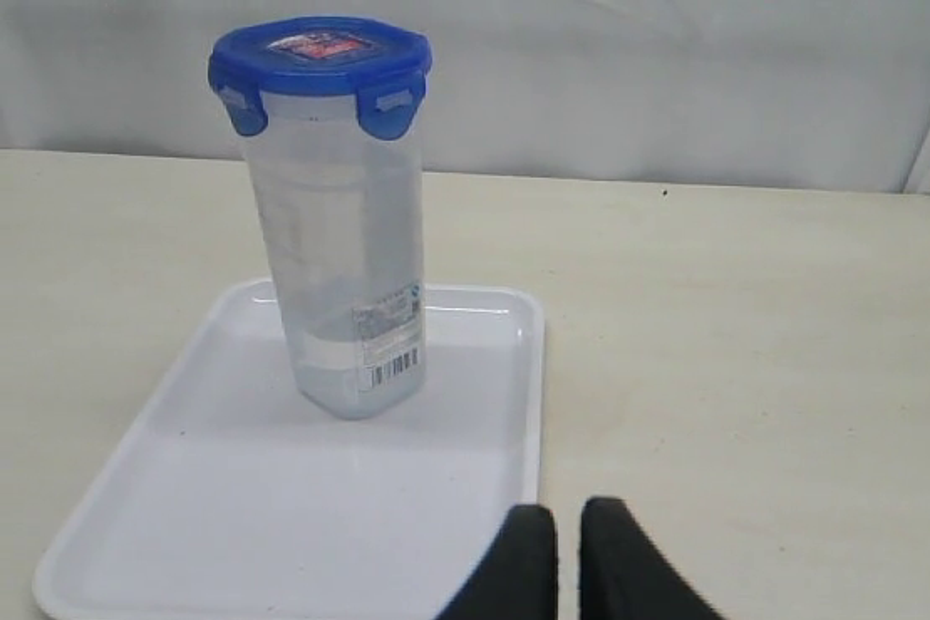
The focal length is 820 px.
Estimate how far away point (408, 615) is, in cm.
33.6
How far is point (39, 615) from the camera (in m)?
0.33
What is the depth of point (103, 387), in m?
0.44
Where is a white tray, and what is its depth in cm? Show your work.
Location: (185, 535)
Edges: (109, 460), (540, 477)
Size in pixels = sqrt((540 - 109)**2 + (477 - 460)**2) = 431 px
Real size ~ 20.2 cm
Distance = focal length * real size / size in pixels = 820 * 20.2 / 431 = 38.4 cm
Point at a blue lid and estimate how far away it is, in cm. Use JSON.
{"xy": [317, 61], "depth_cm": 32.3}
